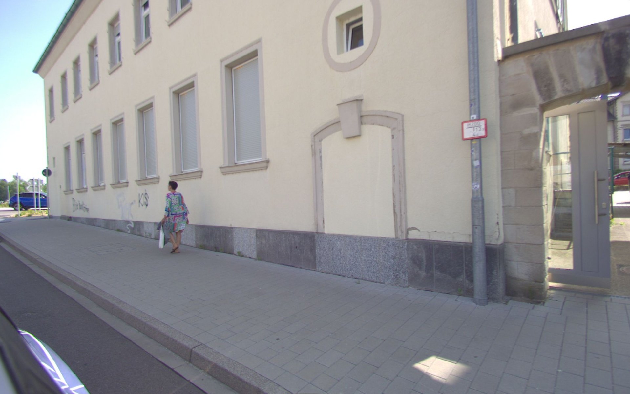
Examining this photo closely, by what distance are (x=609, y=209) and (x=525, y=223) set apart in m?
1.05

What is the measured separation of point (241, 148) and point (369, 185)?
11.3 feet

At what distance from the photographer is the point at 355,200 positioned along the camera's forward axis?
4.92 metres

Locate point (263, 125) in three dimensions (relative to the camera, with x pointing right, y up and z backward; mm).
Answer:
(-899, 1322, -6326)

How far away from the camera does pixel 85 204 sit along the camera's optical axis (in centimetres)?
1447

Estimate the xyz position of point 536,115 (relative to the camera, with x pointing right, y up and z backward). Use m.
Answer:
(2.46, 0.84, -3.56)

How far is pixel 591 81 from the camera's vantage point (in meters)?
3.30

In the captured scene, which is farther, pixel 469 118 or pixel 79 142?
pixel 79 142

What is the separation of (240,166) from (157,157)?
4.04 m

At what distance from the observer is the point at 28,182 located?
76.7ft

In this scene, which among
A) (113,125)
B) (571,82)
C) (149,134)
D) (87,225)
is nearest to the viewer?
(571,82)

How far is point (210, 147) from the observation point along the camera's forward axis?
7589mm

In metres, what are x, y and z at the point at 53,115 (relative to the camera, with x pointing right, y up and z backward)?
(-14.79, 4.50, -18.88)

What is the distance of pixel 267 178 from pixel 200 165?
250 cm

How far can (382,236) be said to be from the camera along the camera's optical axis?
185 inches

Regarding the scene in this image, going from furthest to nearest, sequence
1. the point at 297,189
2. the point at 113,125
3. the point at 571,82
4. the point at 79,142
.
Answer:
the point at 79,142
the point at 113,125
the point at 297,189
the point at 571,82

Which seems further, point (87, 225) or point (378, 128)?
point (87, 225)

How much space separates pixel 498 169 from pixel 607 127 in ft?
4.55

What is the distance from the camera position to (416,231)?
4.30 m

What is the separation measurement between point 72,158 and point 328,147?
15.7m

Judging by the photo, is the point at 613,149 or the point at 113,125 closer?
the point at 613,149

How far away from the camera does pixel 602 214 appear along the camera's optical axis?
12.3 ft

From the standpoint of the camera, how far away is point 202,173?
786cm
